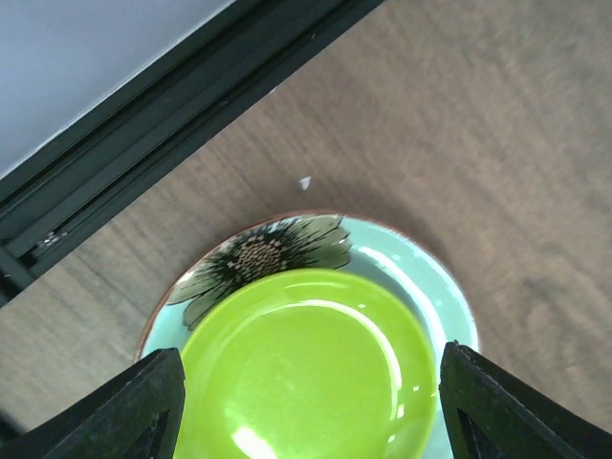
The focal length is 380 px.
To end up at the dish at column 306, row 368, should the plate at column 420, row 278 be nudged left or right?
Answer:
left
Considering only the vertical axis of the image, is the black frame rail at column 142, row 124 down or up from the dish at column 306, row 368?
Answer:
up
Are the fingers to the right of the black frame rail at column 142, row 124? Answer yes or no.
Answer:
yes
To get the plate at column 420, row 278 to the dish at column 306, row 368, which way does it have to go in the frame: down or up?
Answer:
down
